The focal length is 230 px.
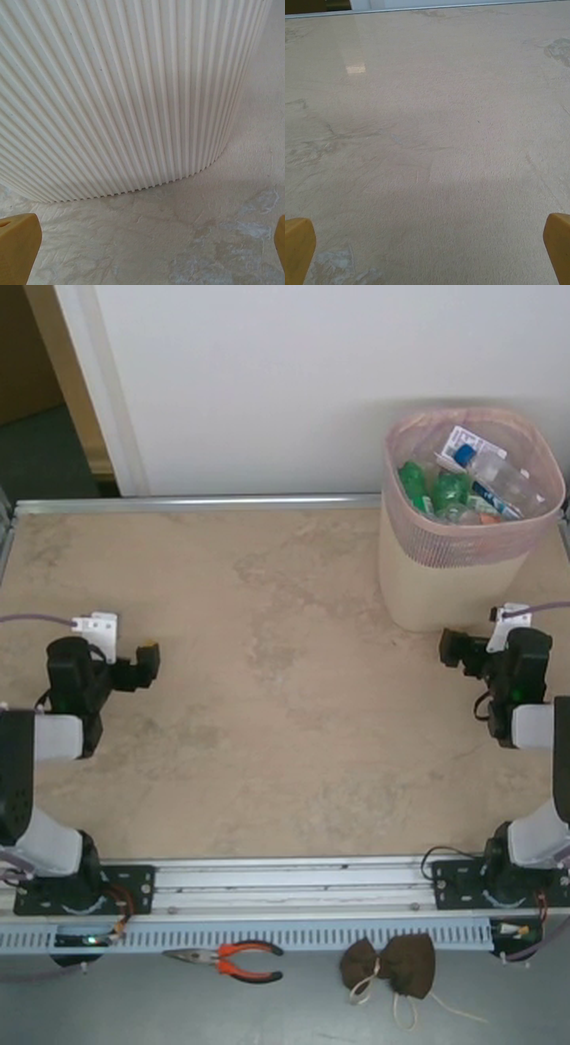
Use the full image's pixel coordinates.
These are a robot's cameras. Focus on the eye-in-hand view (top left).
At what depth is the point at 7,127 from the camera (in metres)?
0.111

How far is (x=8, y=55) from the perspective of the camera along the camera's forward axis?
8.0cm

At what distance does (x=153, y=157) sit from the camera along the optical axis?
14.6 cm

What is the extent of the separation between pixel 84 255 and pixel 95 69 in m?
0.124

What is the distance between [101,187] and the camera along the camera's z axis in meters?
0.168

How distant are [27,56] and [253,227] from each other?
15.5 cm

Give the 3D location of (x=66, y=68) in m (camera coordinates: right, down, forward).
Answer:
(-0.028, -0.027, 0.087)

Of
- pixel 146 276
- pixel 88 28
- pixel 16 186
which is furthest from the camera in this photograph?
pixel 16 186

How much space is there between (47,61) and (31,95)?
19mm

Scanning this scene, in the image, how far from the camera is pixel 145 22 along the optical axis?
7.8cm

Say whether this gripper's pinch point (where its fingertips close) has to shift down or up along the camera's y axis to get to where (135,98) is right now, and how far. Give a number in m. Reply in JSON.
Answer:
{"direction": "up", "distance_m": 0.053}

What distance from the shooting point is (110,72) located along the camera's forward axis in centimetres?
9.2

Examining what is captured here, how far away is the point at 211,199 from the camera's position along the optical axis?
0.540 ft

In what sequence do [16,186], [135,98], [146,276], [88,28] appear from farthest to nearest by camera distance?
[16,186] > [146,276] > [135,98] > [88,28]

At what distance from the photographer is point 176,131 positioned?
131 millimetres

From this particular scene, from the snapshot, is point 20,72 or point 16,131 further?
point 16,131

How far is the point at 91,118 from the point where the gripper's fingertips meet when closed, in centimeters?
5.6

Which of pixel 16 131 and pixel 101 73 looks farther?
pixel 16 131

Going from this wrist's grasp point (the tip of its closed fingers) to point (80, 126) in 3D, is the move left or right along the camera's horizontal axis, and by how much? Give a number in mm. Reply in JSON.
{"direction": "left", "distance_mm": 35}

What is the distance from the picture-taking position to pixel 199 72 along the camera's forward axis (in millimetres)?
100

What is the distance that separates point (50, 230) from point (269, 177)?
0.164 meters

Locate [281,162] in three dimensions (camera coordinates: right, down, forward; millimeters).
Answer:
(106, 16, 172)

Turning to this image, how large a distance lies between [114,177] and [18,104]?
0.078m

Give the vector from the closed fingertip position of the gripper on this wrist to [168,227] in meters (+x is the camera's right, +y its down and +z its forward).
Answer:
(0.012, 0.024, 0.064)

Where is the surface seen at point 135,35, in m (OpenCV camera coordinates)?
(-0.002, -0.037, 0.081)

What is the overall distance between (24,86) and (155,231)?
0.118 metres

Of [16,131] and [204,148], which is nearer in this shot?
[16,131]
